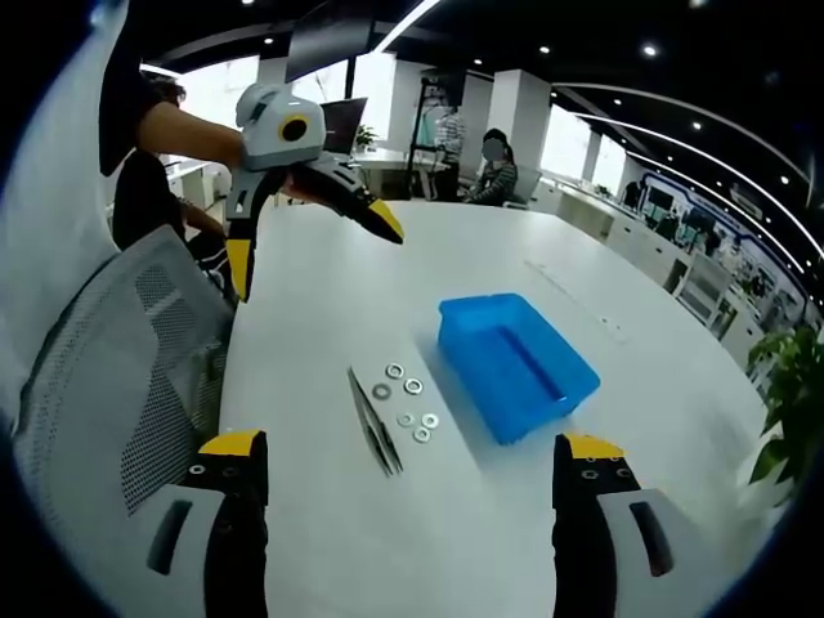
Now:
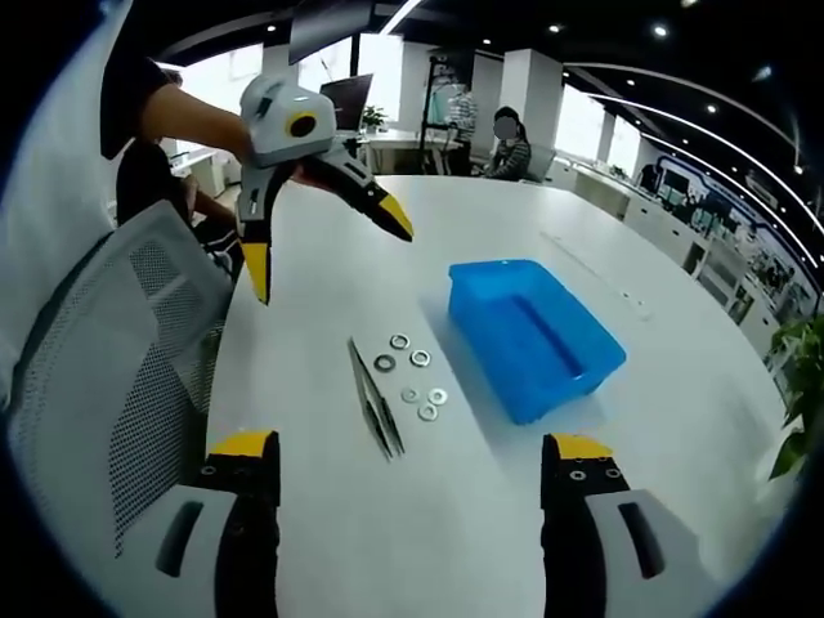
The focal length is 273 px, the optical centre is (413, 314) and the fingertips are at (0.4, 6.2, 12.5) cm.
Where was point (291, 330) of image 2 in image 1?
[290, 357]
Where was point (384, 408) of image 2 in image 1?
[383, 432]
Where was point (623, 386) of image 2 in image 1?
[601, 407]
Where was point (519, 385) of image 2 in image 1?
[503, 409]
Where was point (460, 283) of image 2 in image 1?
[449, 318]
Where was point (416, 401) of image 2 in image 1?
[411, 425]
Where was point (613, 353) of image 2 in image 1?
[588, 379]
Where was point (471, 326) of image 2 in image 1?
[460, 356]
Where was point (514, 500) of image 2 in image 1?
[501, 513]
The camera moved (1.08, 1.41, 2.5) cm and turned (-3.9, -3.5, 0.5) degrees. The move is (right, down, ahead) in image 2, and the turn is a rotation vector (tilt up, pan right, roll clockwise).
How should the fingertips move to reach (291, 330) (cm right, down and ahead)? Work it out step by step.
In image 1: (290, 357)
Lens distortion: too large to triangulate
Estimated depth ~ 25.9 cm
Right of the camera ~ -12.4 cm
Down from the camera ~ 1.6 cm
Offset = (right, down, depth) - fingertips = (-12.4, 1.6, 25.9) - (0.4, 6.2, 12.5) = (-12.8, -4.6, 13.4) cm
Between the fingers? no
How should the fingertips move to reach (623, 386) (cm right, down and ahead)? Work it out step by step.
In image 1: (601, 407)
Lens distortion: too large to triangulate
Estimated depth ~ 22.7 cm
Right of the camera ~ 23.3 cm
Down from the camera ~ 8.0 cm
Offset = (right, down, depth) - fingertips = (23.3, 8.0, 22.7) - (0.4, 6.2, 12.5) = (22.9, 1.8, 10.2) cm
Between the fingers? no
